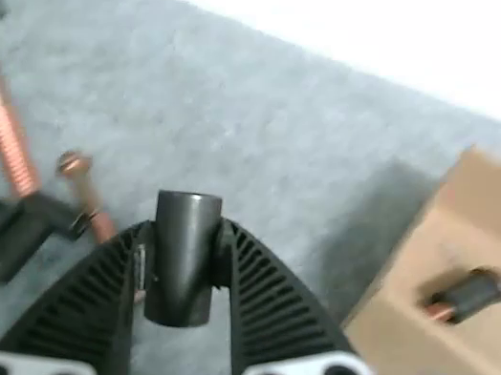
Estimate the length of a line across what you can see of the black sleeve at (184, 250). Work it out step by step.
Real size: about 3.7 cm
Edge pixels: (175, 327), (192, 193)
Size in pixels = sqrt((192 - 175)^2 + (327 - 193)^2) = 135 px
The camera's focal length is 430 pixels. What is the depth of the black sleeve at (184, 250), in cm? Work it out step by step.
Depth = focal length * real size / size in pixels = 430 * 3.7 / 135 = 11.8 cm
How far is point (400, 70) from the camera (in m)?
0.424
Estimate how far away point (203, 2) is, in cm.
47.3
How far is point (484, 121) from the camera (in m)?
0.394
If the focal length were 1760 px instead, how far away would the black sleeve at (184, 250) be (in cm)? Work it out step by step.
Depth = focal length * real size / size in pixels = 1760 * 3.7 / 135 = 48.2 cm
